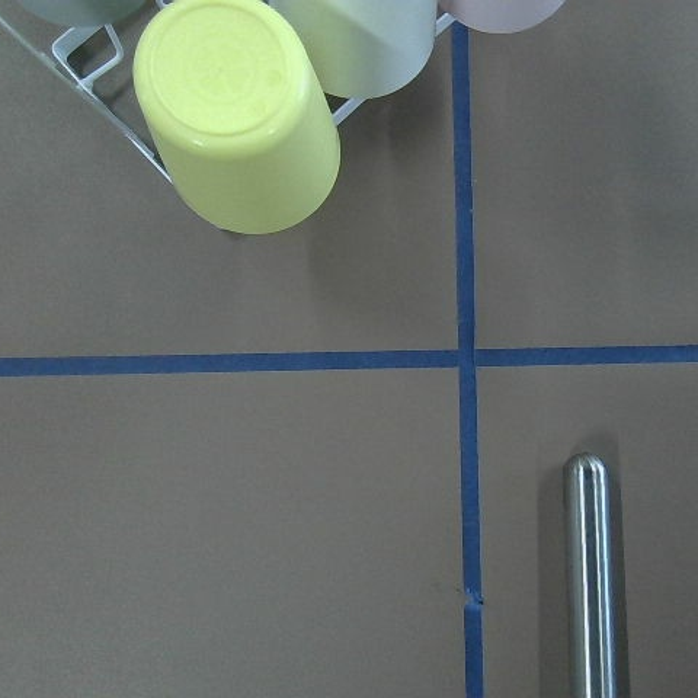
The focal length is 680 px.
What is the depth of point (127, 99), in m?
0.375
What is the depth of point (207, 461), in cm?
37.2
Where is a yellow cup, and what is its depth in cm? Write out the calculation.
Location: (227, 86)
Opposite edges: (155, 145), (315, 79)
Span in the image = √((315 − 155)² + (145 − 79)²) = 173 px
Real span ≈ 5.9 cm
Depth = focal length × real span ÷ span in the image = 680 × 5.9 ÷ 173 = 23.2 cm
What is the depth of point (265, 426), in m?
0.374
